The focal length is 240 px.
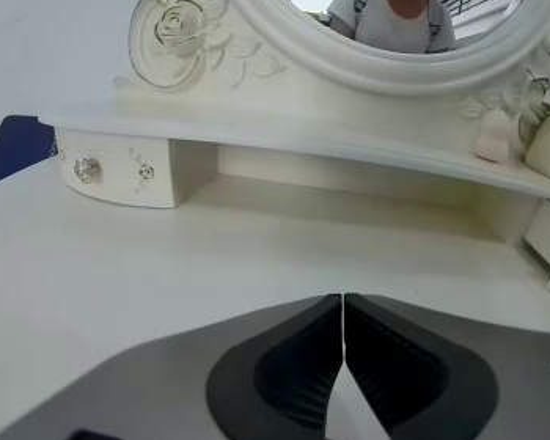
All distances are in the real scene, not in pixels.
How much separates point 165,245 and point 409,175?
0.289 metres

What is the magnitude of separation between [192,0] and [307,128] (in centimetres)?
22.0

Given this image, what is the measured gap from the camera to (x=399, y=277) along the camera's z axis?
0.179 meters

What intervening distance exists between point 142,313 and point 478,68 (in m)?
0.400

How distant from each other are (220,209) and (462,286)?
0.245 meters

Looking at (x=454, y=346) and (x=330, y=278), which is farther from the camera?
(x=330, y=278)

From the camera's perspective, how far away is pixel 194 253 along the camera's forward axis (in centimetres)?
20.1

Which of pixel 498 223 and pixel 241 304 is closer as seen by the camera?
pixel 241 304

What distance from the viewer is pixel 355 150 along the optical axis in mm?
173

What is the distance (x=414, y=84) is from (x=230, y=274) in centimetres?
27.1

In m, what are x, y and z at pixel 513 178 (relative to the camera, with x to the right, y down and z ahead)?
(0.217, -0.032, 0.148)

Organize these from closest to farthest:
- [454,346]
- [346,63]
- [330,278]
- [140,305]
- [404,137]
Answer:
[454,346] → [140,305] → [330,278] → [346,63] → [404,137]

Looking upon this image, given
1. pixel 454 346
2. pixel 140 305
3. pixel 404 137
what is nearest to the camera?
pixel 454 346

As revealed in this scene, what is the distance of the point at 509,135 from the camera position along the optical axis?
17.0 cm

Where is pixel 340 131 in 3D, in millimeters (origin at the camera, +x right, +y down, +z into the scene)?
(64, -91, 225)

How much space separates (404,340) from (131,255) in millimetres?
202

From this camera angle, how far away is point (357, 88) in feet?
0.788

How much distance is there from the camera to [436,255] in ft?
0.654

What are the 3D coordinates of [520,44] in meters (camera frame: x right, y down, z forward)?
(0.295, -0.215, 0.142)

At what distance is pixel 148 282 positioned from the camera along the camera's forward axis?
17.4cm

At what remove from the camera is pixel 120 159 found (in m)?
0.219

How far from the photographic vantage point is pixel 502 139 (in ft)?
0.562

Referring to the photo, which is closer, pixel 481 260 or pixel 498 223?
pixel 481 260
